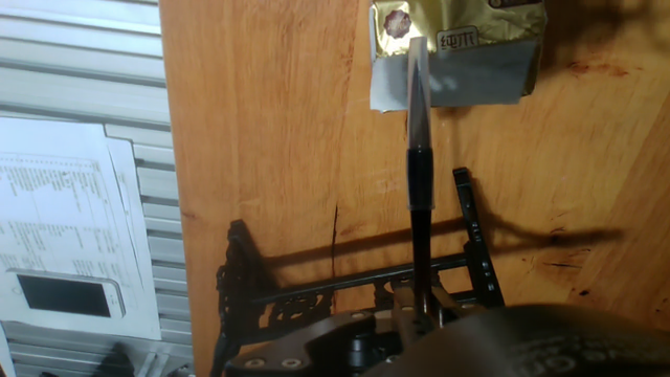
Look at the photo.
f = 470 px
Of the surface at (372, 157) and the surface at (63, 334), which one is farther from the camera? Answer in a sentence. The surface at (63, 334) is farther.
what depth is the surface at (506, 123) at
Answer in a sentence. I'd say 43.6 cm.
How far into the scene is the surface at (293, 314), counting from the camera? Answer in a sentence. The camera is 46.7 cm from the surface at (293, 314).
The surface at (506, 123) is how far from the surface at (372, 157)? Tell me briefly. Straight line: 12.8 cm.
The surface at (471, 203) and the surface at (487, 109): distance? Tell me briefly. Around 8.7 cm.
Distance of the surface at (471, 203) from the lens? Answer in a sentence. It's roughly 44.2 cm from the lens.
